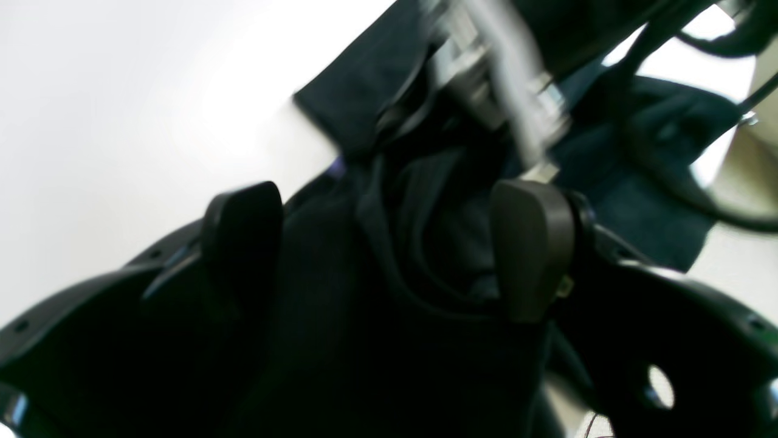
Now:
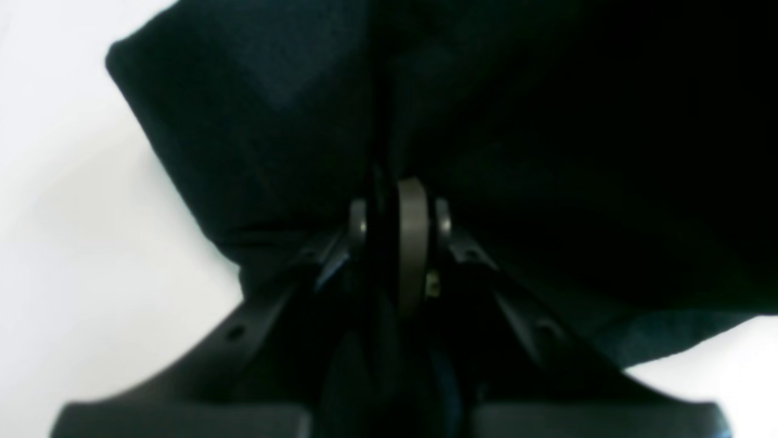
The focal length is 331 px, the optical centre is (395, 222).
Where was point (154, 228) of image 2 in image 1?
out of view
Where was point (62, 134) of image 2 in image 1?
out of view
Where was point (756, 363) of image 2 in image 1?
out of view
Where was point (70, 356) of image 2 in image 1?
out of view
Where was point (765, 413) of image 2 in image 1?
out of view
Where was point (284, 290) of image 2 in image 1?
on the gripper
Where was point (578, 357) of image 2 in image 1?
on the gripper
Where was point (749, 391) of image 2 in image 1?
out of view
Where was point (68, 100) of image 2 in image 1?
out of view
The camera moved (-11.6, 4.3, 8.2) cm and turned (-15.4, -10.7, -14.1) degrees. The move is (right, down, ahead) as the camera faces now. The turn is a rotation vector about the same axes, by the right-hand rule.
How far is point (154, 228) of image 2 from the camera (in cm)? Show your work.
Match in image 1: out of view, so can't triangulate
Estimated depth ≈ 13.6 cm
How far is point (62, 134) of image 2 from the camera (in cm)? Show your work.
Match in image 1: out of view, so can't triangulate
Estimated depth ≈ 13.9 cm
